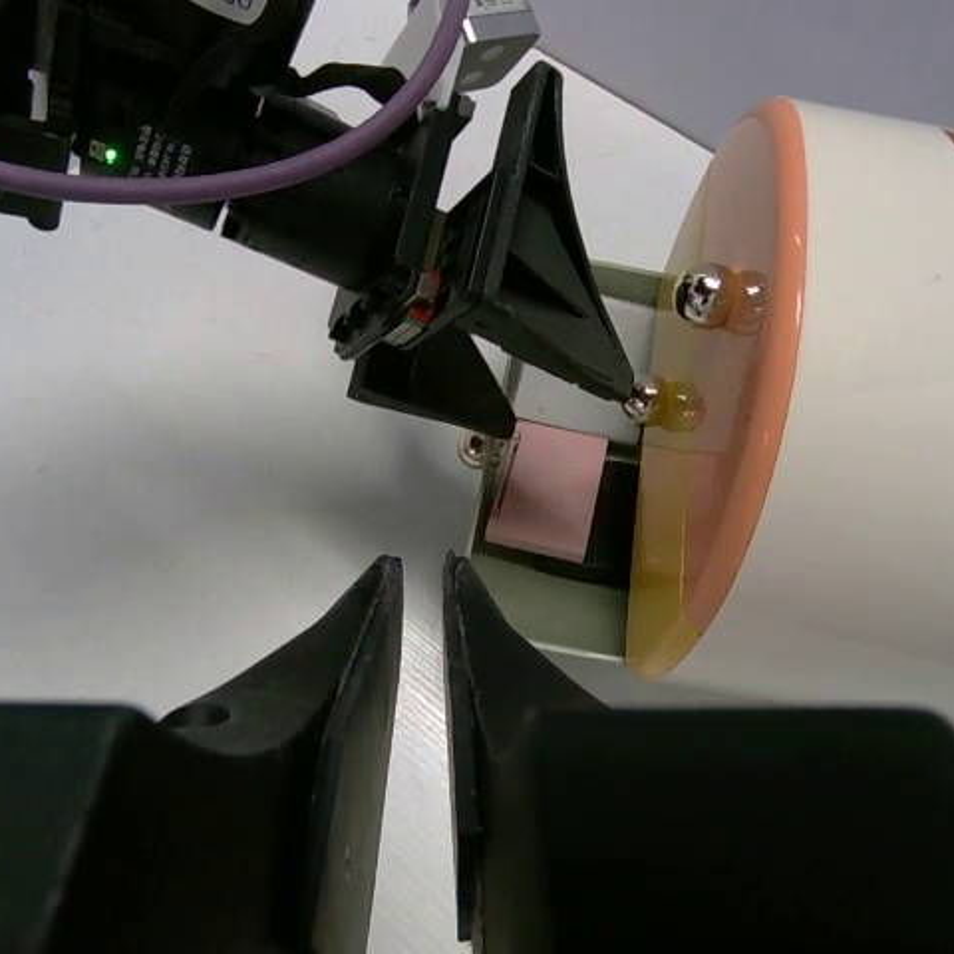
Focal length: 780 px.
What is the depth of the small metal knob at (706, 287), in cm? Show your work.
Actual size ≈ 2.2 cm
Edge pixels: (697, 327), (713, 263)
Size in pixels = √((713 - 697)² + (327 - 263)²) = 66 px
Distance = focal length · actual size / size in pixels = 780 · 2.2 / 66 = 26.0 cm
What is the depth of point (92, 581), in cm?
44.1
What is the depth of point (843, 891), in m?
0.03
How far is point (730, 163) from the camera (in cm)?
30.8
